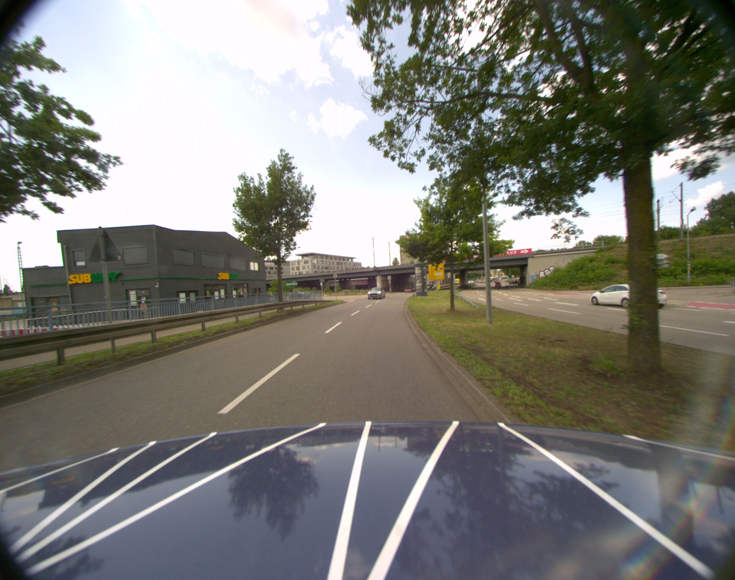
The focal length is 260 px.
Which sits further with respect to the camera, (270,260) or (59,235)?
(59,235)

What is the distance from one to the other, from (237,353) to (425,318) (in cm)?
858

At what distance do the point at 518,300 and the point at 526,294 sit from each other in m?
10.9

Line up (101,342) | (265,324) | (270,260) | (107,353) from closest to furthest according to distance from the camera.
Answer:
(101,342), (107,353), (265,324), (270,260)

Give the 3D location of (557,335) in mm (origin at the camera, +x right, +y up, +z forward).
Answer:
(5919, -1350, 8113)

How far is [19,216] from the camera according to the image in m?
4.94

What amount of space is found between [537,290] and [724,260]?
66.1ft

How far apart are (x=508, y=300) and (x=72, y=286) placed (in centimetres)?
3768

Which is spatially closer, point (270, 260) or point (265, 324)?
point (265, 324)

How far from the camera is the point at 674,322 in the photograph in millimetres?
11170

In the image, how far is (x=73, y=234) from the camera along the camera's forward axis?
1926 centimetres

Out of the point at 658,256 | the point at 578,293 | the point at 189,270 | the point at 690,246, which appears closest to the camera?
the point at 658,256

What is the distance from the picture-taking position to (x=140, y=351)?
6.86 meters

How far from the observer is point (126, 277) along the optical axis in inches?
761

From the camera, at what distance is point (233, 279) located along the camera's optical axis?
28.7m

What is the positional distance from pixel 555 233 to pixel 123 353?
37.0 ft

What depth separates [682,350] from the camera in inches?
263

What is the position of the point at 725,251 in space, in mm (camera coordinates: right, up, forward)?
(46684, 5448, 33834)

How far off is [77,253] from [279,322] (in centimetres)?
1898

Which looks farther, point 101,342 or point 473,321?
point 473,321

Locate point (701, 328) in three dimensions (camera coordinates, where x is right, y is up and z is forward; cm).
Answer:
(1276, -135, 991)

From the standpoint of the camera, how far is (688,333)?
8942mm

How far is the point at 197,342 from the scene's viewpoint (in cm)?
773
